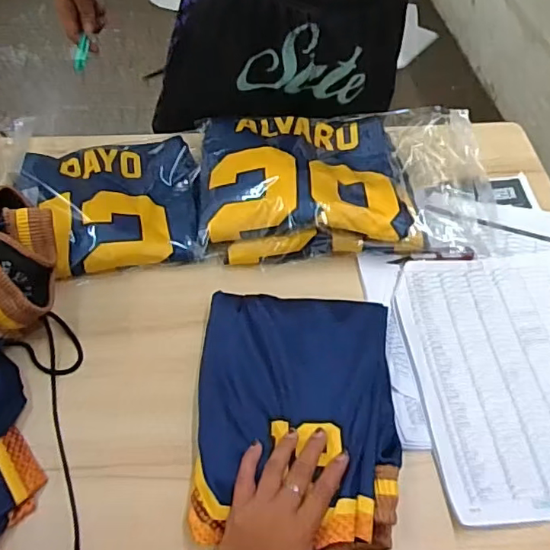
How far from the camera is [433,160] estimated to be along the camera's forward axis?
72.0cm

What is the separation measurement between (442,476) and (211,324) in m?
0.270

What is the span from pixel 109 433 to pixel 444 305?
0.394m

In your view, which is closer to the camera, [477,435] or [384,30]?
[477,435]

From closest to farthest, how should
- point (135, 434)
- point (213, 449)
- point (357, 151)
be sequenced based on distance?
point (213, 449) → point (135, 434) → point (357, 151)

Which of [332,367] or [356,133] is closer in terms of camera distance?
[332,367]

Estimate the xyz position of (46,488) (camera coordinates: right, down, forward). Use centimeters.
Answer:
(-22.0, 20.3, 51.6)

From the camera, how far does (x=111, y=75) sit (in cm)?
196.9

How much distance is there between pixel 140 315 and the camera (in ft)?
2.029

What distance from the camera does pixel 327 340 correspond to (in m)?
0.575

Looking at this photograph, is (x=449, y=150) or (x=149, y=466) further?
(x=449, y=150)

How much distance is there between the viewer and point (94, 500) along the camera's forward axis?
20.51 inches

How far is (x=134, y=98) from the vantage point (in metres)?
1.959

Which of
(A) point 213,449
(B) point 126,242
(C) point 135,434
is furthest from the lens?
(B) point 126,242

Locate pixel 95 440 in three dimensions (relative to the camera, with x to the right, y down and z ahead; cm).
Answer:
(-18.4, 16.7, 54.8)

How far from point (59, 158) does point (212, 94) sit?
0.234 metres

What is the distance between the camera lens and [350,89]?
2.578 ft

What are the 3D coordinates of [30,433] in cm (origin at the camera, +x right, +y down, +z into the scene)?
(-24.6, 15.7, 53.5)

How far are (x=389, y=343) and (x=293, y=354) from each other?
0.117 metres

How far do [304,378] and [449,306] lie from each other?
203 millimetres

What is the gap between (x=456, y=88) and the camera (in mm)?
2100

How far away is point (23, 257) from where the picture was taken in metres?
0.550

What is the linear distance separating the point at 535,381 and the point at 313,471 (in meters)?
0.268
